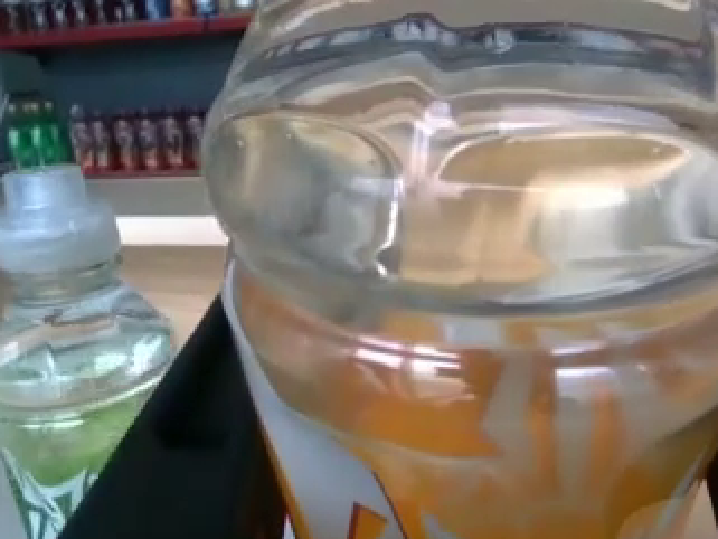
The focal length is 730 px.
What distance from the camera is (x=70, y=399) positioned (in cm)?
25.5

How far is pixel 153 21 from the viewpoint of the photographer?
1.949m

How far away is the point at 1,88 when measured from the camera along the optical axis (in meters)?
2.217

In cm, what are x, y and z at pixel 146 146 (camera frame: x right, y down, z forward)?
(-56.9, -33.5, 205.6)

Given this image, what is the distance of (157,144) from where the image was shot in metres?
2.049

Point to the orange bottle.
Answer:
(504, 300)

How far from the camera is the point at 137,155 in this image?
2.076 m

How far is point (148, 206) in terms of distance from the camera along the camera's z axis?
0.502 m

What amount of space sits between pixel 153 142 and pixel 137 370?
6.205ft

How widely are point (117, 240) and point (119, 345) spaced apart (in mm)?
37

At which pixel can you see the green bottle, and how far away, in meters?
[59, 379], 0.255 meters

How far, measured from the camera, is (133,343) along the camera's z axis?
25.9cm

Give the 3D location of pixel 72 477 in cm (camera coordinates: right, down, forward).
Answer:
(-9.6, 7.1, 26.3)

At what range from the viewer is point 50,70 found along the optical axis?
7.145 ft
